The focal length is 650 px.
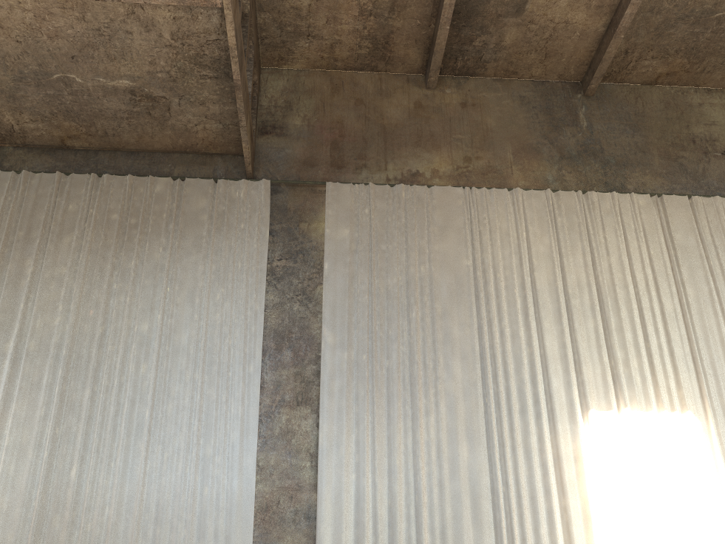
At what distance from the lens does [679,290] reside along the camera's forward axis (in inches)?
441

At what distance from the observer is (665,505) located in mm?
9269

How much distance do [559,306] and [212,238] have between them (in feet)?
19.4

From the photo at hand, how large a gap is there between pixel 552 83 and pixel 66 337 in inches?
409

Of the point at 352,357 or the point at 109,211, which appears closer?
the point at 352,357

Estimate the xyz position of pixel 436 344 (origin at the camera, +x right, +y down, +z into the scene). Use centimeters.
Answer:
(118, 116, 1034)

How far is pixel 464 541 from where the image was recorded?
8.76 metres

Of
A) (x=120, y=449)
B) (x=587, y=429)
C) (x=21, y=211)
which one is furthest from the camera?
(x=21, y=211)

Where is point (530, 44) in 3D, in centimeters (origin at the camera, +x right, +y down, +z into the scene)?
(318, -426, 1310)

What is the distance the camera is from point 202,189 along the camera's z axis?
1162 centimetres

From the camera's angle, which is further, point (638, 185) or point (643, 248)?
point (638, 185)

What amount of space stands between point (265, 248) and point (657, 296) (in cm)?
671

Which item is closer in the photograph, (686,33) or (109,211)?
(109,211)

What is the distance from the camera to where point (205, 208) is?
449 inches

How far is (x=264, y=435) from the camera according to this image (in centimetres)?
954

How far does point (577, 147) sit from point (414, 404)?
6.36m

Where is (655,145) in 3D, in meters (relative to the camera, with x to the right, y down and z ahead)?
(5.70, -2.41, 13.15)

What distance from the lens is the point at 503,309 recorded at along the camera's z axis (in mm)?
10772

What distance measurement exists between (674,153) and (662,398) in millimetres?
5328

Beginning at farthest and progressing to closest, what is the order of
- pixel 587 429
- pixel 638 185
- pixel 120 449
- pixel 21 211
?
pixel 638 185, pixel 21 211, pixel 587 429, pixel 120 449

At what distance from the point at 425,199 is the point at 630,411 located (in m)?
4.98

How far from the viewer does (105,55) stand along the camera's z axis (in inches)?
408

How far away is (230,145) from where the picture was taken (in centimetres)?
1207
